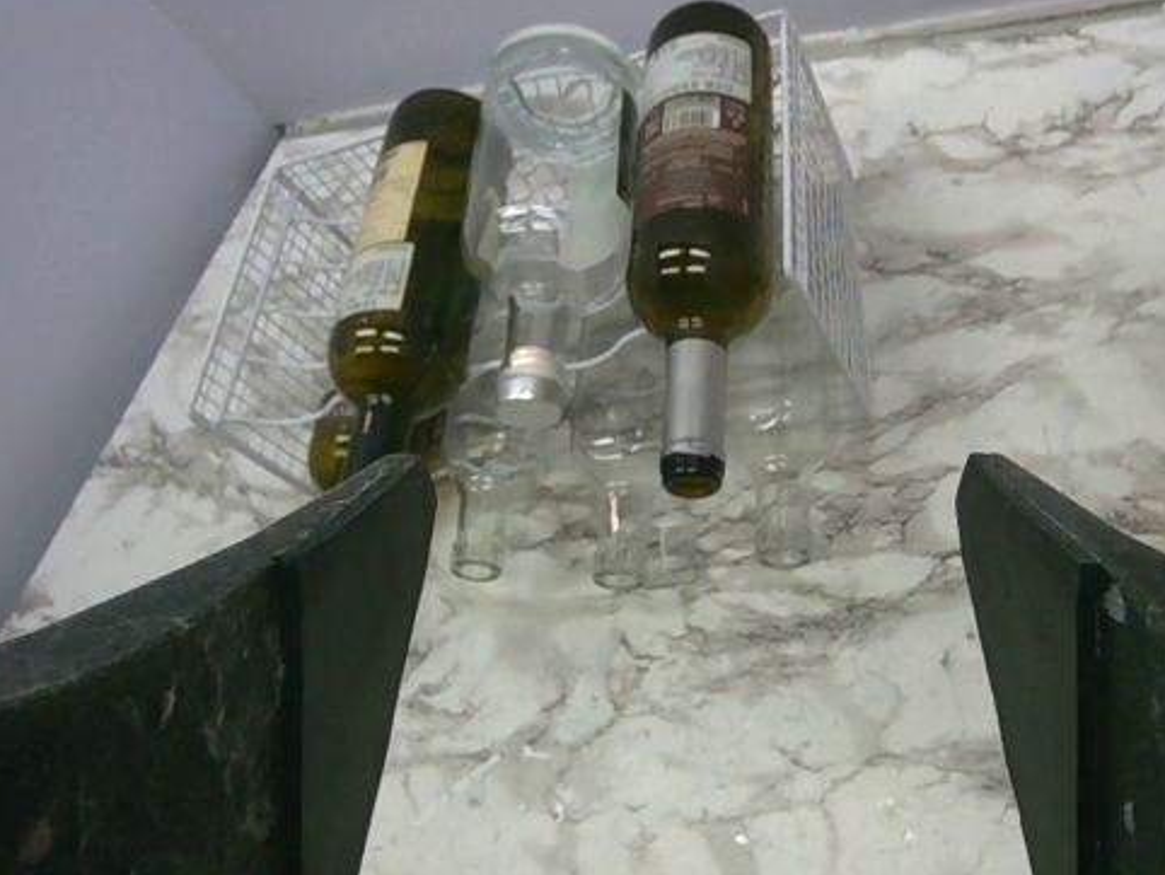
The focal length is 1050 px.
Operator: Could you tell me whether the wine bottle located at (412, 288) would fit into a gap 10 cm wide? (yes/no)
Robot: yes
Operator: Tell me the distance between the camera and the wine bottle located at (412, 288). Measure in centimeters. A rough figure will do. Use a full sentence.
Robot: The wine bottle located at (412, 288) lies at roughly 56 cm from the camera.
